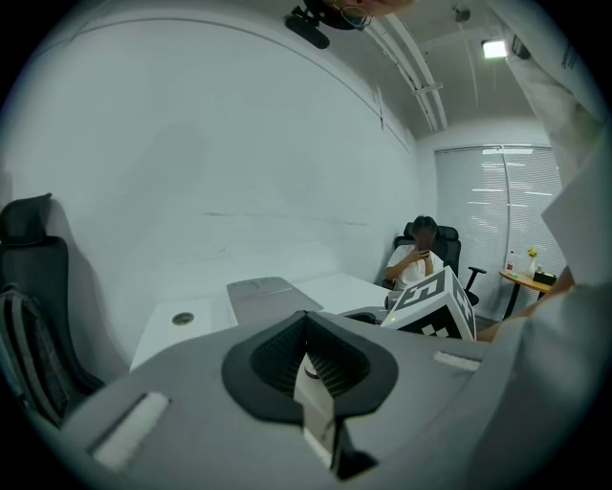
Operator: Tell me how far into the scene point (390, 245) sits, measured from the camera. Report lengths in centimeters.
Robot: approx. 133.9 centimeters
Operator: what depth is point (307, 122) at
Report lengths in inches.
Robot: approx. 24.7 inches
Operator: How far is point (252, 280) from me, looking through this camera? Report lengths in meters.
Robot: approx. 0.458 meters
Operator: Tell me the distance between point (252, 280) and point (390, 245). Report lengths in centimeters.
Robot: approx. 136.4 centimeters
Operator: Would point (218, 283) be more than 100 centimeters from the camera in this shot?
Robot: nope
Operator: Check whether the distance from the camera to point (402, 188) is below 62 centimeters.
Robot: nope
